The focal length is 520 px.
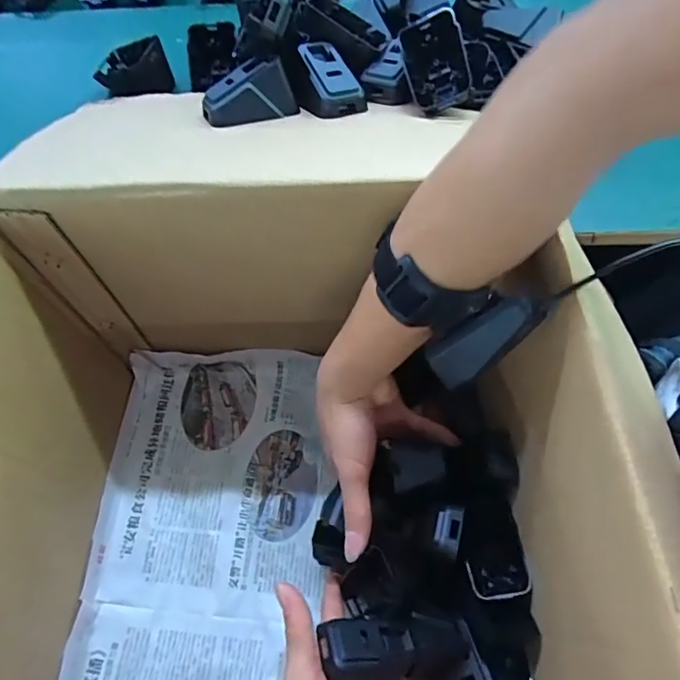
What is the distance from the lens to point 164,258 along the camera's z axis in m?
0.378

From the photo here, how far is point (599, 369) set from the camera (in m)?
0.266

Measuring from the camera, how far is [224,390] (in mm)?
540

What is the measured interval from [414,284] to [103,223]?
8.34 inches

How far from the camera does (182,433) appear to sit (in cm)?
52.1

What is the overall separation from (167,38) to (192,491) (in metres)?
0.452

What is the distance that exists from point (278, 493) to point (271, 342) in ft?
0.473

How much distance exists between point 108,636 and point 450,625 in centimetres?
28.7

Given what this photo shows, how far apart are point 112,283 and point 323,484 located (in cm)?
26.1

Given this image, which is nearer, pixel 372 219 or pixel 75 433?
pixel 372 219

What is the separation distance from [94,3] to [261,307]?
1.375 ft

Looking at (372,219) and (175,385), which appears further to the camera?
(175,385)

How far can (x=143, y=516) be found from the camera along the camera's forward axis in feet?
1.583

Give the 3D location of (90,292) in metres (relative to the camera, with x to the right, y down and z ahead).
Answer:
(-0.203, -0.039, 0.420)

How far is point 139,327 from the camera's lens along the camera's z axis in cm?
46.9

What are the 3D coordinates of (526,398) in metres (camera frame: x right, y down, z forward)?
(0.136, 0.043, 0.376)

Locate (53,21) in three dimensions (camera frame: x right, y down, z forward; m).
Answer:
(-0.309, -0.343, 0.556)

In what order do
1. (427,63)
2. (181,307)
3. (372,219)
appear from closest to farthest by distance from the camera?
(372,219), (427,63), (181,307)

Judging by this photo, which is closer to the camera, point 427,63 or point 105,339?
point 427,63

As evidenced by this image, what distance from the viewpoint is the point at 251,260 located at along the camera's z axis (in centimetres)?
38.0

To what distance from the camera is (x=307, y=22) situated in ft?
1.363

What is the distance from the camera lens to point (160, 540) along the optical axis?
1.555 feet

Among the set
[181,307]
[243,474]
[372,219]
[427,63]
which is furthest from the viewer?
[243,474]
